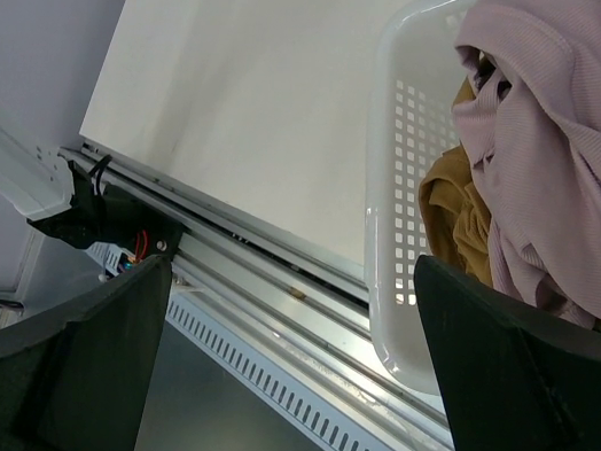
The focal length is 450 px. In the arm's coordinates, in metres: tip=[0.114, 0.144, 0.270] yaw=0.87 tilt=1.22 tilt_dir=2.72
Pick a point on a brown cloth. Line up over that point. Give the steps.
Brown cloth: pixel (457, 217)
Spot straight below the gripper: (494, 295)
Offset right in the picture ~ -0.004 m
Offset up in the picture ~ 0.051 m
Picture right, in the arm's axes = (cos(yaw), sin(yaw)) = (cos(0.87), sin(0.87)) = (0.645, 0.764)
Picture up, in the arm's axes = (-sin(yaw), cos(yaw)) = (-0.764, 0.645)
Move = offset right * picture right + offset up * picture up = -0.004 * (0.645, 0.764) + 0.051 * (-0.764, 0.645) = (-0.042, 0.030) m
Target = tip + move = (0.114, 0.144) + (-0.042, 0.030) = (0.072, 0.174) m
Length of the move = sqrt((-0.042)**2 + 0.030**2) = 0.052 m
Lined up already (within 0.02 m)? 0.052 >= 0.02, so no
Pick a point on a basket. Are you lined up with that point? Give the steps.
Basket: pixel (419, 78)
Spot straight below the gripper: (494, 295)
Offset right in the picture ~ -0.017 m
Offset up in the picture ~ 0.158 m
Picture right, in the arm's axes = (cos(yaw), sin(yaw)) = (cos(0.87), sin(0.87)) = (0.645, 0.764)
Picture up, in the arm's axes = (-sin(yaw), cos(yaw)) = (-0.764, 0.645)
Move = offset right * picture right + offset up * picture up = -0.017 * (0.645, 0.764) + 0.158 * (-0.764, 0.645) = (-0.132, 0.089) m
Target = tip + move = (0.114, 0.144) + (-0.132, 0.089) = (-0.018, 0.233) m
Length of the move = sqrt((-0.132)**2 + 0.089**2) = 0.159 m
Lined up (within 0.02 m)? 0.159 >= 0.02, so no
